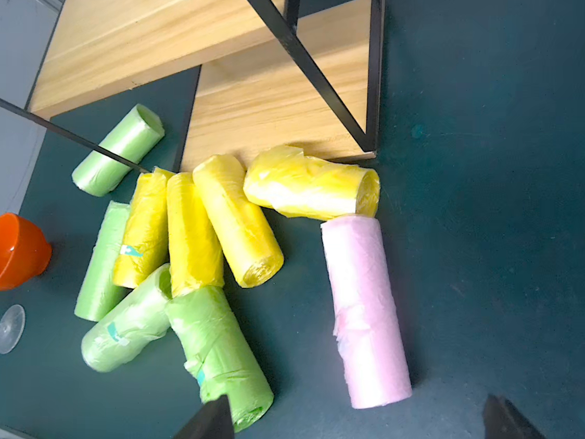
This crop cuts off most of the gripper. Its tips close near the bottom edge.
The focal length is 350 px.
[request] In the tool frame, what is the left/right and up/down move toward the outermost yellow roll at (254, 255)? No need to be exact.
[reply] 4 inches left, 4 inches down
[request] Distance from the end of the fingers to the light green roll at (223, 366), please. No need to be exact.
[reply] 10 inches
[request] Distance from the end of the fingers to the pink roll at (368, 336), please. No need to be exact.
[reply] 7 inches
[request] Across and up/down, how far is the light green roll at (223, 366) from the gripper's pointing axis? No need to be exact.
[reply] 5 inches left, 6 inches down
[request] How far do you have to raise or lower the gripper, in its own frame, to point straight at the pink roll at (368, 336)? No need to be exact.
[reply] 4 inches down
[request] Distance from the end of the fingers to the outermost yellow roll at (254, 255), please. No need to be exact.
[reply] 10 inches
